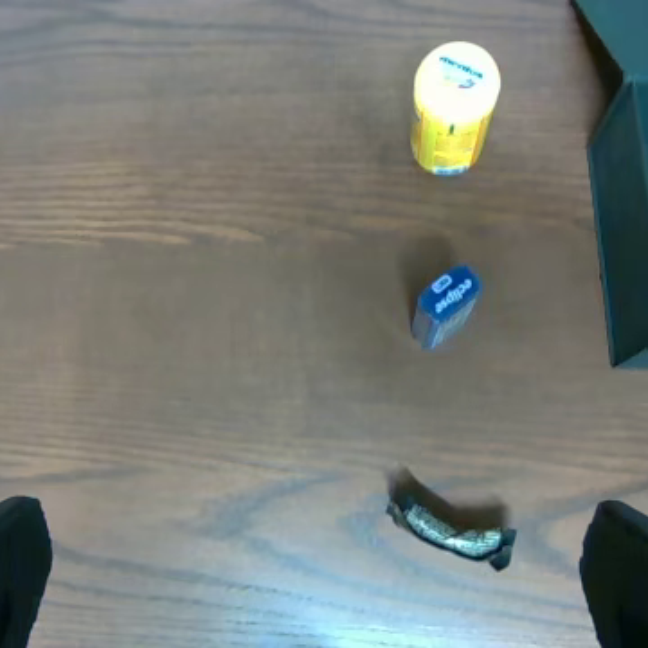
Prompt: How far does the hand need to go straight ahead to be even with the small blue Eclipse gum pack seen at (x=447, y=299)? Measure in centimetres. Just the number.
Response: 25.8

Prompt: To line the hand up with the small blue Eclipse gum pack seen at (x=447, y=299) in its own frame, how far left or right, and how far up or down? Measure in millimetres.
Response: right 84, down 72

